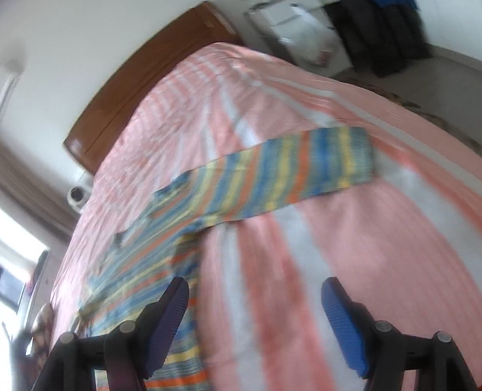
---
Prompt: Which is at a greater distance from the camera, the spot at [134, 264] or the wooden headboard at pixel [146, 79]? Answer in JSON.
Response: {"estimate": "wooden headboard at pixel [146, 79]"}

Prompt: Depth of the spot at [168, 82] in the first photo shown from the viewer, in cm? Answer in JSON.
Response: {"estimate_cm": 140.7}

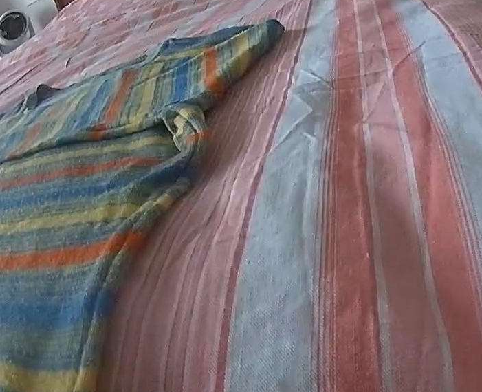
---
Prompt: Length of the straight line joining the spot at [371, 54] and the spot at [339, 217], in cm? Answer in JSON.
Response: {"estimate_cm": 16.9}

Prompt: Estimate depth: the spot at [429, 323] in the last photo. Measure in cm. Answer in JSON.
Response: {"estimate_cm": 10.0}

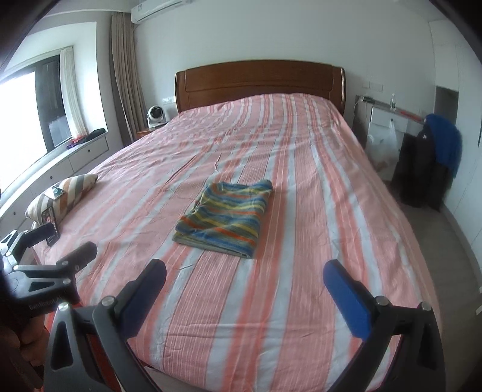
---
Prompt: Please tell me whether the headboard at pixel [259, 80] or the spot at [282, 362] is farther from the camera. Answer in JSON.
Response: {"estimate": "headboard at pixel [259, 80]"}

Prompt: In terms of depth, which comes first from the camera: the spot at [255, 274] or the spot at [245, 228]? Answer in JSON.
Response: {"estimate": "spot at [255, 274]"}

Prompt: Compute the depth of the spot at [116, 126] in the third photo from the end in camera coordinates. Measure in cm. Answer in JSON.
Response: {"estimate_cm": 170.9}

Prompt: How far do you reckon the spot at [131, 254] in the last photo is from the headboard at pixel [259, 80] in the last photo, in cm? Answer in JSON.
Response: {"estimate_cm": 184.3}

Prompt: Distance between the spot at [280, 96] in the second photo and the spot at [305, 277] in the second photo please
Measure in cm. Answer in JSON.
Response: {"estimate_cm": 15.1}

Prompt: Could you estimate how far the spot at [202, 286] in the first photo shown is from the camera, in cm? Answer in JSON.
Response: {"estimate_cm": 25.2}

